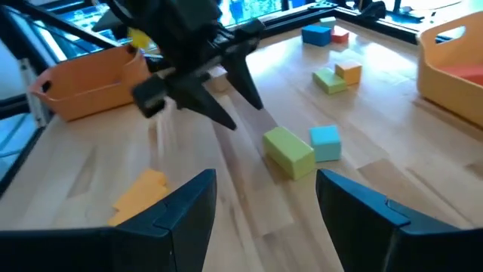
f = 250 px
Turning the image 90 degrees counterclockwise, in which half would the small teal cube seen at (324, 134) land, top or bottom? Top.
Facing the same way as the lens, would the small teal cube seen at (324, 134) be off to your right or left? Right.
